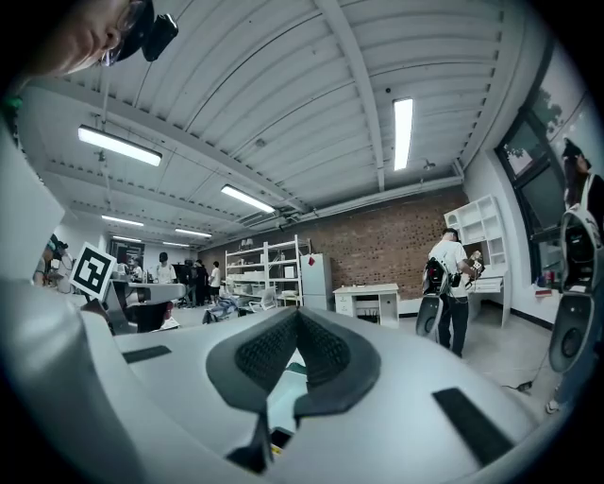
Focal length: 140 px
depth from camera for the spot at (x=428, y=191)
Use meters. Answer: I'd estimate 2.46 m.
what depth is the spot at (x=378, y=208) at
Use meters. Answer: It's 3.04 m away.
how far away is the spot at (x=310, y=176) from the camera in this shot
Use meters. Answer: Somewhere near 2.61 m.
need distance the spot at (x=343, y=200) to the spot at (x=378, y=208)
Use meters. Answer: Estimated: 0.97 m.
